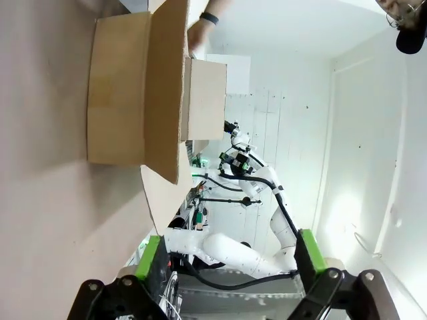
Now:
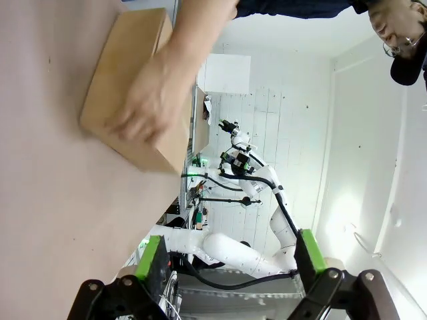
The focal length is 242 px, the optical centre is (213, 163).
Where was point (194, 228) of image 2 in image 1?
[194, 228]
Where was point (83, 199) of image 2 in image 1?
[83, 201]
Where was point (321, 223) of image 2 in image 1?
[321, 223]
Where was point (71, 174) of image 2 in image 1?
[70, 176]
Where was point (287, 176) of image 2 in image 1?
[288, 176]
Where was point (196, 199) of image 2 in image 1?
[196, 199]
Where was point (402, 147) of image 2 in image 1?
[402, 147]
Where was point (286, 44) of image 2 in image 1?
[286, 44]
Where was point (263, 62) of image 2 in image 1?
[263, 62]
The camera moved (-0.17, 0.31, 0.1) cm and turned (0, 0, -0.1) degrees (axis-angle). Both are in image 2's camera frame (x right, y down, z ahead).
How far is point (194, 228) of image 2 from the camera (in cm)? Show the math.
Match in image 1: (194, 228)
Lens distortion: small
Corrected for the turn = (194, 228) rotated by (0, 0, 0.1) degrees = (194, 228)
Shift in x = 194 - 194 = 0 px, too small to triangulate
Estimated depth ≈ 213.2 cm
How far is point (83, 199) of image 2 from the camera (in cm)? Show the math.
Match in image 1: (83, 201)
Lens distortion: too large to triangulate
Estimated depth ≈ 35.8 cm
